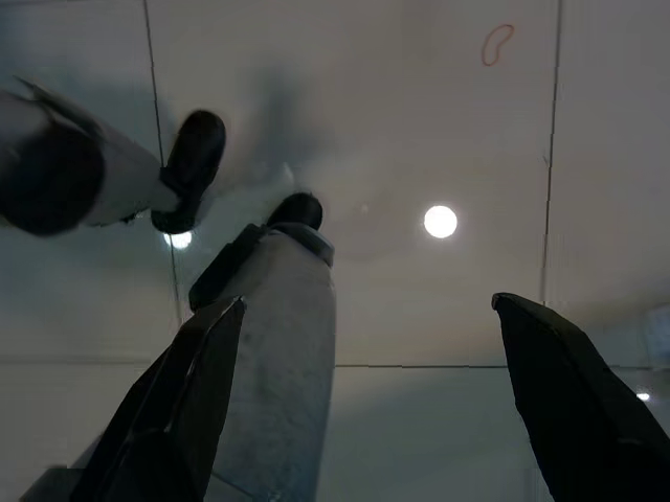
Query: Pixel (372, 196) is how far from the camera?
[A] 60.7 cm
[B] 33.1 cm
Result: [A]
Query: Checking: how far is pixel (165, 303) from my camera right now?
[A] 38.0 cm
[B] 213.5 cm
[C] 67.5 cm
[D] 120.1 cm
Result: [C]
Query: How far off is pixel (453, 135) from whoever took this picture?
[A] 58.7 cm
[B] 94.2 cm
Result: [A]
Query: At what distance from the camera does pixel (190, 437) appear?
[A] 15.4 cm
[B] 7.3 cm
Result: [B]
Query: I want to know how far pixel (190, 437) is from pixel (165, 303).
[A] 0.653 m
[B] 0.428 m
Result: [A]
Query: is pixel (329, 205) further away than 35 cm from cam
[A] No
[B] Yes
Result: [B]
